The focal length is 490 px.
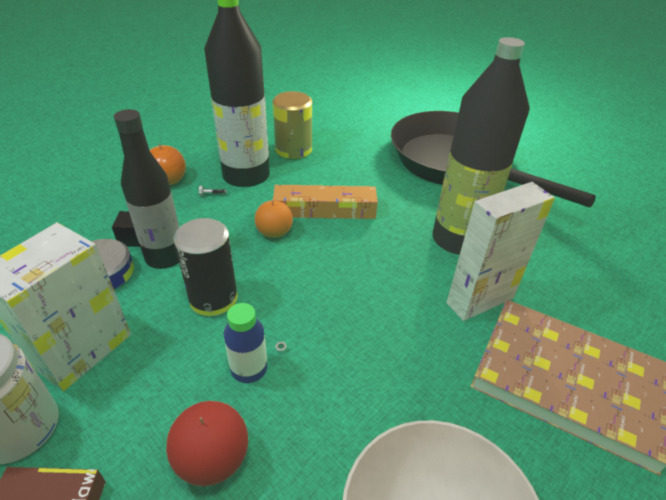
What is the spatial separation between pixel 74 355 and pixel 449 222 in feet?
1.745

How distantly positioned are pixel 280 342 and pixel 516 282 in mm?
333

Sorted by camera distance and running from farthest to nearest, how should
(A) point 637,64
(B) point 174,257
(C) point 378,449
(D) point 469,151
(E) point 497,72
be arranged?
(A) point 637,64 > (B) point 174,257 > (D) point 469,151 > (E) point 497,72 > (C) point 378,449

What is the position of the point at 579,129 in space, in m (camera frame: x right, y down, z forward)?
(0.549, -0.268, 1.087)

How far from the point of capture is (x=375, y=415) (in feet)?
1.831

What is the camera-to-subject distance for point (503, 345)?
60.8cm

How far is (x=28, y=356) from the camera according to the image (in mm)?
560

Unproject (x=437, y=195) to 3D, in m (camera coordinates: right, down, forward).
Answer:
(0.189, -0.099, 0.883)

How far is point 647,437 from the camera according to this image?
0.523 m

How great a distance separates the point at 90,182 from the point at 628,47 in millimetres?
1554

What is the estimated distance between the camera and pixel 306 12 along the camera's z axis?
1.651m

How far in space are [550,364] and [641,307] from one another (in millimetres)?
213

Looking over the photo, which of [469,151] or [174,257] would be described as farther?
[174,257]

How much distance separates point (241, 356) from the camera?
0.547m

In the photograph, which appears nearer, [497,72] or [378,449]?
[378,449]

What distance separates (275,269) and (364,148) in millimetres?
387

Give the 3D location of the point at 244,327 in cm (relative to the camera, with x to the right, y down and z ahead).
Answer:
(-9.6, 8.4, 52.7)

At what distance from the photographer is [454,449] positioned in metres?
0.495

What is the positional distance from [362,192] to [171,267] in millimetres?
328

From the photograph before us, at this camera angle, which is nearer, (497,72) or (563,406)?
(563,406)

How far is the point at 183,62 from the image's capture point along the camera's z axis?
130.1 centimetres

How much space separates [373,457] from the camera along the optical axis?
477 millimetres

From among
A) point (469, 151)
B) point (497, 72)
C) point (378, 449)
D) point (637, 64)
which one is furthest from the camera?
point (637, 64)
